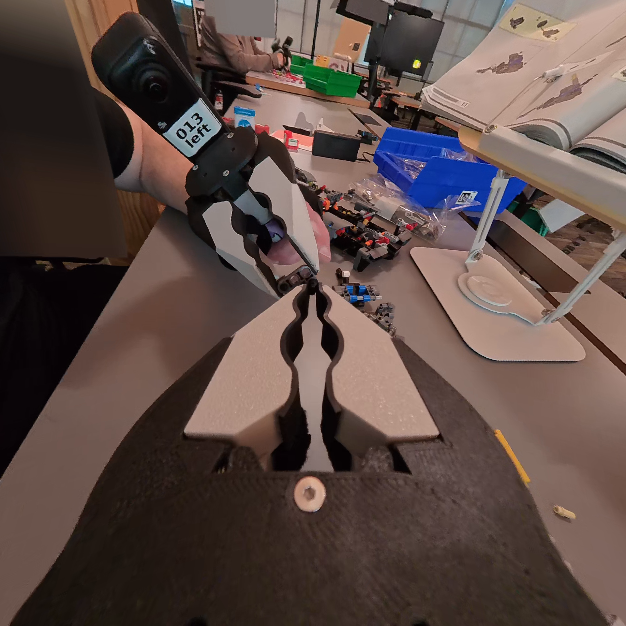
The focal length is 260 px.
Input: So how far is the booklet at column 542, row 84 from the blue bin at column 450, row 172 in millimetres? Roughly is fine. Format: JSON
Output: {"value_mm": 234}
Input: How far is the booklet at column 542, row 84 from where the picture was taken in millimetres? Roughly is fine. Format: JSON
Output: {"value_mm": 291}
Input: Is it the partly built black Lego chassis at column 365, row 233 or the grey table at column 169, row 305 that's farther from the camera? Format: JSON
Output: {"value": "partly built black Lego chassis"}
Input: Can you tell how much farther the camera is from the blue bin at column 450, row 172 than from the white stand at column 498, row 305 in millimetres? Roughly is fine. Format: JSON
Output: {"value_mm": 168}
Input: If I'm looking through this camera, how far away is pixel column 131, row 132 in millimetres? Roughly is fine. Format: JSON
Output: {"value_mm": 339}
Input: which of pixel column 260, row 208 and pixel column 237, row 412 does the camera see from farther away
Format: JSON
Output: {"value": "pixel column 260, row 208"}
